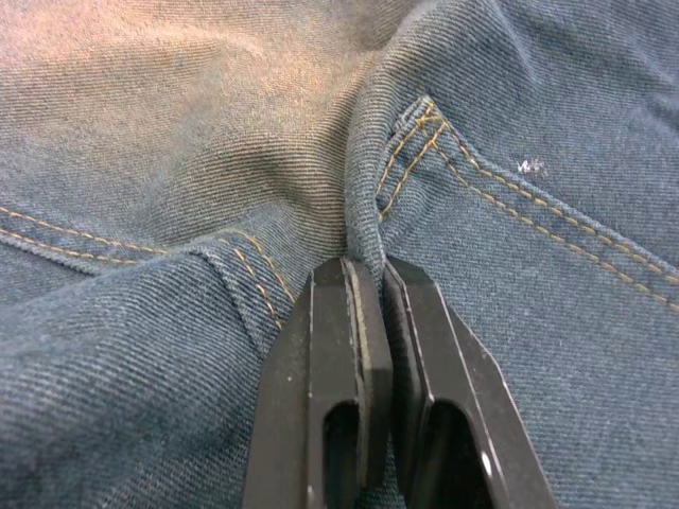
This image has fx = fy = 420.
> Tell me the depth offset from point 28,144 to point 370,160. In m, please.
Approximately -0.024 m.
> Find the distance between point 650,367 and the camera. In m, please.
Approximately 0.088 m.
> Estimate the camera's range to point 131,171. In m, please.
Approximately 0.112 m.
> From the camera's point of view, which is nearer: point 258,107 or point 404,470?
Point 404,470.
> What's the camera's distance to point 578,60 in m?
Approximately 0.107 m.
